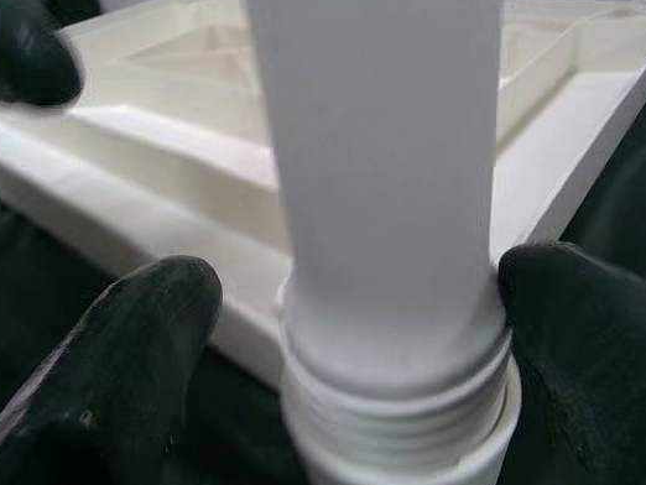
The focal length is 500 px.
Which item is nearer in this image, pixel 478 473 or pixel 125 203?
pixel 478 473

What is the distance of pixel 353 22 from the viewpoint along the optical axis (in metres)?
0.060

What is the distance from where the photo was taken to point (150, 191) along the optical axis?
0.239 meters

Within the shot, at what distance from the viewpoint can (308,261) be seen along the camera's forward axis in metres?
0.086

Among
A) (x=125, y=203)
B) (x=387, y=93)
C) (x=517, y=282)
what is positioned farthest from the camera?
(x=125, y=203)

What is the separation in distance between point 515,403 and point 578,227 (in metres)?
0.107

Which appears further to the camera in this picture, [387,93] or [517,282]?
[517,282]

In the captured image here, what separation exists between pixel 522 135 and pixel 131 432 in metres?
0.231

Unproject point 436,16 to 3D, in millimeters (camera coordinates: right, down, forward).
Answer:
(14, -27, 59)

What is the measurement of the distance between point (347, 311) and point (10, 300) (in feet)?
0.549

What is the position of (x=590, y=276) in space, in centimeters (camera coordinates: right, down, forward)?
(4.1, 0.5, 7.6)

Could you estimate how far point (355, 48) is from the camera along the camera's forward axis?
2.42 inches

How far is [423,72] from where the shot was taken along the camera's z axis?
0.062 m

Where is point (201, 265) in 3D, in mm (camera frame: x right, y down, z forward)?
(-22, 4, 92)

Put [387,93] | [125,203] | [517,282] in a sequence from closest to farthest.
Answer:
[387,93] < [517,282] < [125,203]

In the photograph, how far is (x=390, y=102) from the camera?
64mm

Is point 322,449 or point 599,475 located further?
point 322,449

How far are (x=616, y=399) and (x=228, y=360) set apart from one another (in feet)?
0.345

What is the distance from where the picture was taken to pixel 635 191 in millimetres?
201

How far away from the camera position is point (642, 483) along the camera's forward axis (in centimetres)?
6.2

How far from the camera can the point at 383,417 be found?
8.8 centimetres

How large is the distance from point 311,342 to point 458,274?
30 mm
